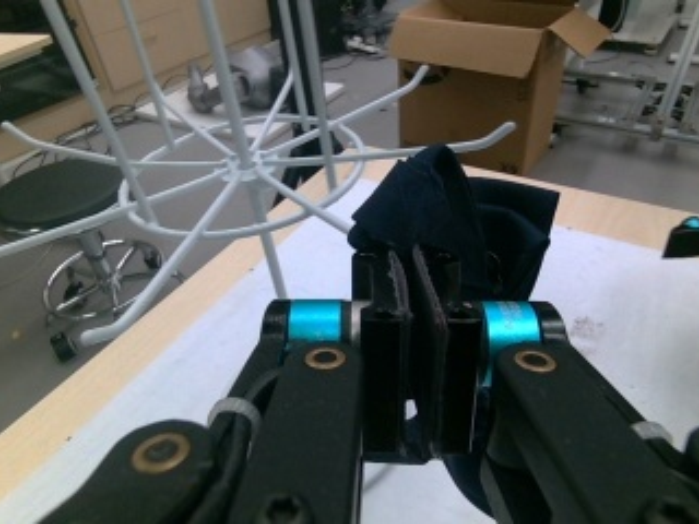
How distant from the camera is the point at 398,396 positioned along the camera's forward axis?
3.23 inches

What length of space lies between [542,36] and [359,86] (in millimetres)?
1440

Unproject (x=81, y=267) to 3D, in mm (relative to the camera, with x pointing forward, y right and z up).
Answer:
(1357, -763, -16)

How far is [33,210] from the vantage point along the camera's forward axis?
1015mm

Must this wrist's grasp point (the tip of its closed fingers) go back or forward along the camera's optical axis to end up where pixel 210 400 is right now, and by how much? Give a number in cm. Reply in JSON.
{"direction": "forward", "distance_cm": 24.0}

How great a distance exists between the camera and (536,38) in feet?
4.465

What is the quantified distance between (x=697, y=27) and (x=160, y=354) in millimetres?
2129

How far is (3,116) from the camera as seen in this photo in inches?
83.20

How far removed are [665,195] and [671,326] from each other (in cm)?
156.7

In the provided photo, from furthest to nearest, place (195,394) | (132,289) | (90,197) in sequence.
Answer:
(132,289), (90,197), (195,394)

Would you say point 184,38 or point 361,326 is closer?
point 361,326

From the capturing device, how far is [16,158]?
2.199 m

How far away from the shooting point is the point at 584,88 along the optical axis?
7.900ft

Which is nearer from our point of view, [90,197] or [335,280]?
[335,280]

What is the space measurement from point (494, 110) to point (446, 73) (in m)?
0.221

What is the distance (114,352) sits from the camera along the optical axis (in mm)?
423

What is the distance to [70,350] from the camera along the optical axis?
122.2 cm

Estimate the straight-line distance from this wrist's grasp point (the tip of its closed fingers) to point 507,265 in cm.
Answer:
4.6

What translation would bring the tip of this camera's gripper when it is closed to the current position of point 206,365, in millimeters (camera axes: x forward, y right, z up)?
(265, -125, -75)

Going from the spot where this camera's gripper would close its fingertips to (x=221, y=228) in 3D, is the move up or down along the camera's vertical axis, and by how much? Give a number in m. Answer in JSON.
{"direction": "up", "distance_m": 0.124}

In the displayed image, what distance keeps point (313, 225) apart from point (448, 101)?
1.427 metres

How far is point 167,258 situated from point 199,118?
1108 millimetres

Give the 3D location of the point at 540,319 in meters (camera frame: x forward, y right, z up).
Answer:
(0.082, 0.033, -0.010)

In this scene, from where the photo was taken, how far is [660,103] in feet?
6.516

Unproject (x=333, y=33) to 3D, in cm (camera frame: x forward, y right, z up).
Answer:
(301.9, -10.4, 145.7)

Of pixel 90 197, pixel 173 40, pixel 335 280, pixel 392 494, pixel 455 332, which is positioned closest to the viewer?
pixel 455 332

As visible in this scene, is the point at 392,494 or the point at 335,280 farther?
the point at 335,280
